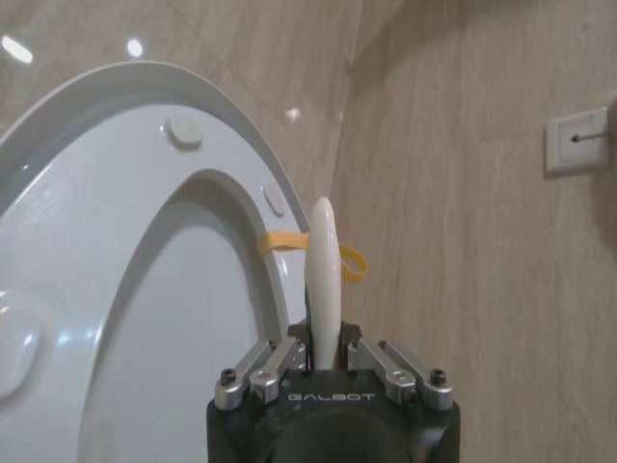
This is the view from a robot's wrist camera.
Estimate the distance that separates pixel (408, 177) and the handle at (323, 270). Round it. Don't use digits. Twenty-four inches
Measure how far pixel (327, 347) and the lid at (106, 202) are from each other. Round it. Don't use digits. Eight inches
Can you tell me whether pixel (55, 122) or pixel (408, 177) is closer to the camera? Pixel (55, 122)
Depth difference? the lid at (106, 202) vs. pixel (24, 291). Round it. Don't use digits. Two inches
How much extra distance from the camera does pixel (229, 316) have compared with the handle at (323, 270)? Round it. Don't use digits. Eight inches
From where this photo was taken, how far away is pixel (23, 25)? Round it. Don't use digits. Fourteen inches
camera to pixel (49, 210) distance pls
Round it. Don't use digits. Nine inches
Is pixel (327, 347) nearer than 9.6 inches to the camera or not? (Y/N) Y
